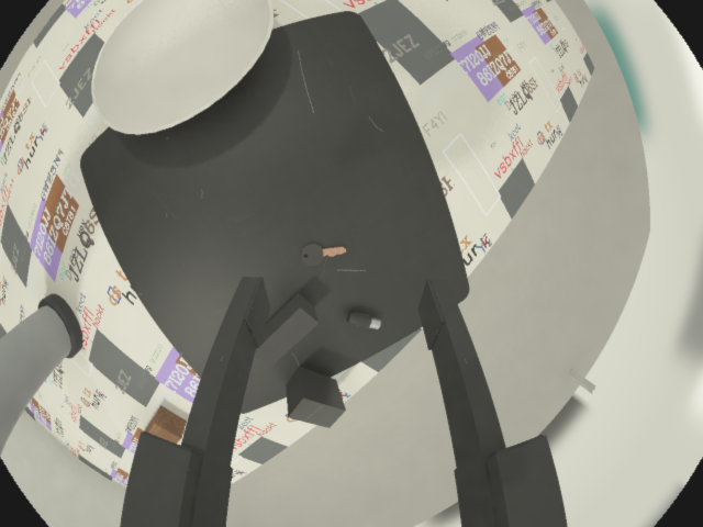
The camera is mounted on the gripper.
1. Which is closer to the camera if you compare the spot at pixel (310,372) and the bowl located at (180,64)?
The bowl located at (180,64), by the look of it.
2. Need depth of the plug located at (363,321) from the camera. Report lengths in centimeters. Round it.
25 centimeters.
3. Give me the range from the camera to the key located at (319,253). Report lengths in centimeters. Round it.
It's 23 centimeters away.
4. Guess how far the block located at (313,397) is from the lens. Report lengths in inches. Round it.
9 inches, roughly.
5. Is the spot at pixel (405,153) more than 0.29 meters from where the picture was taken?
no
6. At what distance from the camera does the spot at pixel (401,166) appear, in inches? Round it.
Close to 9 inches.
